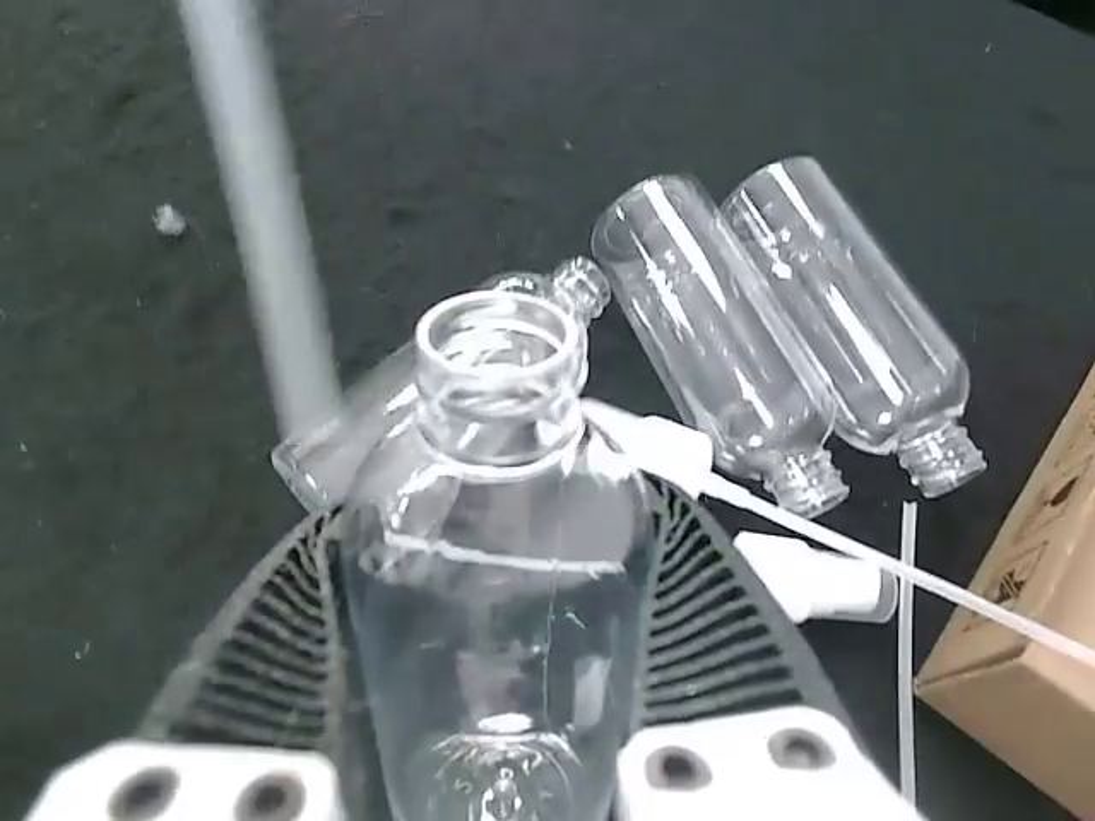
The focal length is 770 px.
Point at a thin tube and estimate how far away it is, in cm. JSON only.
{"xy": [230, 60], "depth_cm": 32.7}
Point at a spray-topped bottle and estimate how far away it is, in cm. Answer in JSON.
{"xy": [317, 462], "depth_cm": 20.8}
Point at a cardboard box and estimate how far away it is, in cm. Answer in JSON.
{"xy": [1023, 700], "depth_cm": 17.9}
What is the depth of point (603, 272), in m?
0.256
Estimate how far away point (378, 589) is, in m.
0.109
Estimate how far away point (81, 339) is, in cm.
25.6
